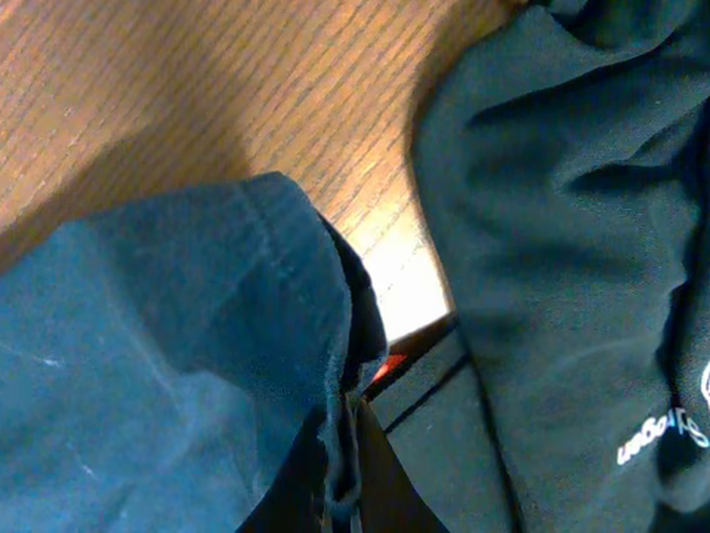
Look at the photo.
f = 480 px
[INFO] nearer to lens (the surface at (x=441, y=370) / the surface at (x=114, y=59)): The surface at (x=114, y=59)
[INFO] the surface at (x=386, y=381) observed depth: 190 mm
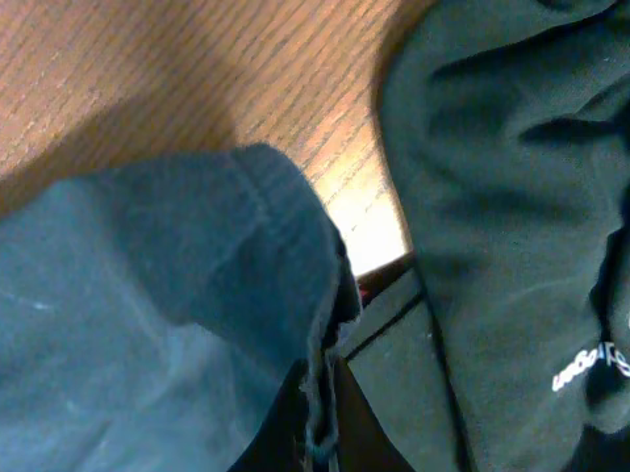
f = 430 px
[INFO] nearer to lens (the navy hem seen at (x=322, y=393) / the white logo seen at (x=609, y=349)): The navy hem
[INFO] the surface at (x=318, y=399) observed depth: 77 mm
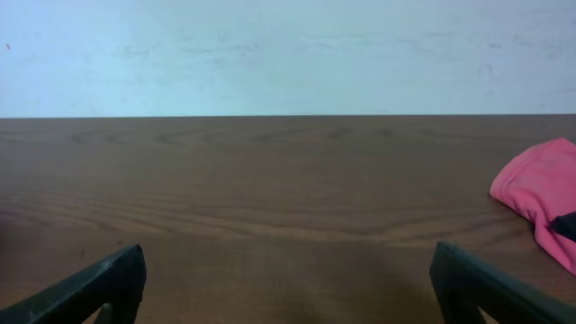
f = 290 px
[INFO] nearer to lens (the surface at (x=142, y=71) / the surface at (x=471, y=196)): The surface at (x=471, y=196)
[INFO] the surface at (x=148, y=83) observed depth: 624 mm
